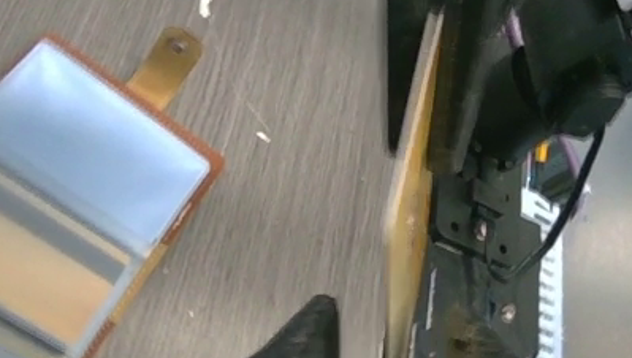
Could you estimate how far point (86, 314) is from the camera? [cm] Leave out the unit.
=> 28.3
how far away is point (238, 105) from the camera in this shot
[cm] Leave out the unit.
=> 39.1
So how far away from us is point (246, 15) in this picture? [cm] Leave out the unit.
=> 42.1
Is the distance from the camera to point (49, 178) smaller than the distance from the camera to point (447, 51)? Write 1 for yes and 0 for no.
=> 0
